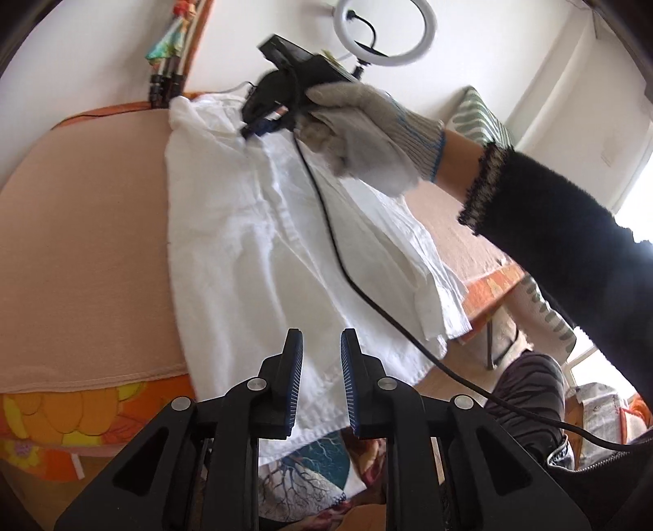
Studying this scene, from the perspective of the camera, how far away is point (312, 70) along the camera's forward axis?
0.181 m

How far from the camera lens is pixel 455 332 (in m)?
0.259

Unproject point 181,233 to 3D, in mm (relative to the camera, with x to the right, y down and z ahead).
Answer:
(-128, -33, 200)

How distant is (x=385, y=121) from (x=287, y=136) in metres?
0.272

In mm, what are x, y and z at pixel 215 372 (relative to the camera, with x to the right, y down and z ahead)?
(-71, 68, 145)

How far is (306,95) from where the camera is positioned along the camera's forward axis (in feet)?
0.660

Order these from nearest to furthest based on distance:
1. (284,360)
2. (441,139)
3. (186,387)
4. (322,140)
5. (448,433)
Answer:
(448,433), (284,360), (186,387), (441,139), (322,140)

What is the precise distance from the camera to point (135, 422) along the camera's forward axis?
0.325ft

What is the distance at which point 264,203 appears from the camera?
272 mm

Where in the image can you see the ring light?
(384, 31)

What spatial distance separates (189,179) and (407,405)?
297 millimetres

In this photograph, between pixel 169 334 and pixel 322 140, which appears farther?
pixel 322 140

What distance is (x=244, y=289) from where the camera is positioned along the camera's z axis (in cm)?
19.2

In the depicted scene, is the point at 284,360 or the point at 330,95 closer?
the point at 284,360

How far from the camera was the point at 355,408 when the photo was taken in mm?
71

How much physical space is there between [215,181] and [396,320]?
0.256 metres

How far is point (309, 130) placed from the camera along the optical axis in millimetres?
226

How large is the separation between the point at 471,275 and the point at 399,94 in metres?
0.678
